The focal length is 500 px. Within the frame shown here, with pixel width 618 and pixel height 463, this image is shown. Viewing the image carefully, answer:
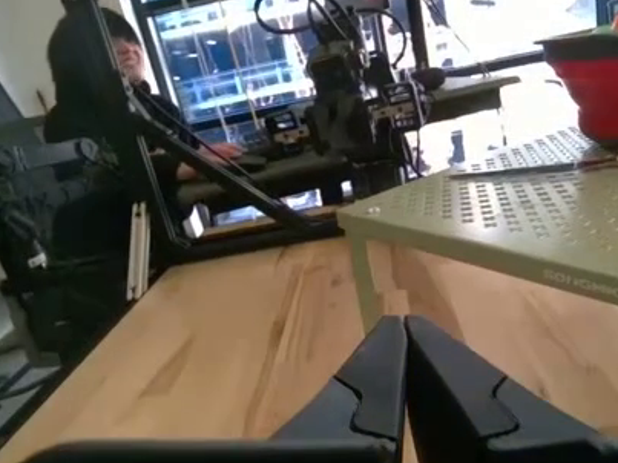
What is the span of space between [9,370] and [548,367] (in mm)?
2926

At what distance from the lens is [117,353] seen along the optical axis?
56.4 cm

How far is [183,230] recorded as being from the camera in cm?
84.6

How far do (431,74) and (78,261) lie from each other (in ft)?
2.732

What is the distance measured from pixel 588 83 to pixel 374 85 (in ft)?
1.264

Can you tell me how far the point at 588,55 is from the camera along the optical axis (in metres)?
0.294

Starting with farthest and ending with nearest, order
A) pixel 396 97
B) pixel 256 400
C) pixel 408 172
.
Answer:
1. pixel 408 172
2. pixel 396 97
3. pixel 256 400

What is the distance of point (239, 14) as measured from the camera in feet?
11.858

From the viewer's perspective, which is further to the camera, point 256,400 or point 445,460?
point 256,400

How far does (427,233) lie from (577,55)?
161mm

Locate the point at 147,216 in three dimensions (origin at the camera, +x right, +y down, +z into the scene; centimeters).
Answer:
(-24.1, -2.1, 78.8)

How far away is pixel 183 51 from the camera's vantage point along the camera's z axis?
3741 mm

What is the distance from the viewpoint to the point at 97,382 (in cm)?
51.2

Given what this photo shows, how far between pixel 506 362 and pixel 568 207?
17.6cm

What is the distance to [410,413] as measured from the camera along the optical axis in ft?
0.291

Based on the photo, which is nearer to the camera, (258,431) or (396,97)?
(258,431)

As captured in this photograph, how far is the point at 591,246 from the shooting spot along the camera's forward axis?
0.659 feet

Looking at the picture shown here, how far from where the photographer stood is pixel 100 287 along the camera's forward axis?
853 mm

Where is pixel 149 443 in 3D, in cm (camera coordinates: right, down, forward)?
(-1.1, 1.5, 3.6)

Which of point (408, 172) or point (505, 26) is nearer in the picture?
point (408, 172)

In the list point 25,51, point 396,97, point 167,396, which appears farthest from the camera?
point 25,51

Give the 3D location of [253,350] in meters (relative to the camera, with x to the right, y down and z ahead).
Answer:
(-0.053, 0.118, 0.499)

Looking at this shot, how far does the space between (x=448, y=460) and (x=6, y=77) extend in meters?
3.470
